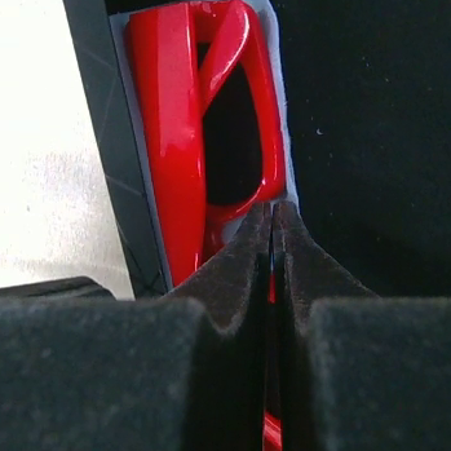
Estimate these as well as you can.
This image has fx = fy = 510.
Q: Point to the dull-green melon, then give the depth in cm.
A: I can't tell, because I don't see any dull-green melon.
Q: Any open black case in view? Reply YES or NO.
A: YES
